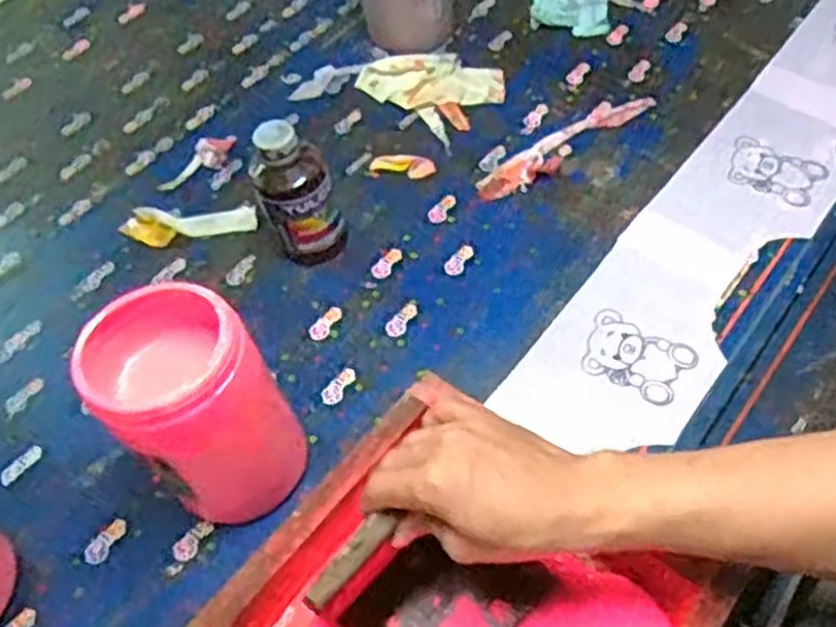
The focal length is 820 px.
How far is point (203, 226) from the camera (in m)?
0.745
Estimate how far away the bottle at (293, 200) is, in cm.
67.9
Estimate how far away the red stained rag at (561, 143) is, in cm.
78.8
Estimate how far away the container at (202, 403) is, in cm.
53.3
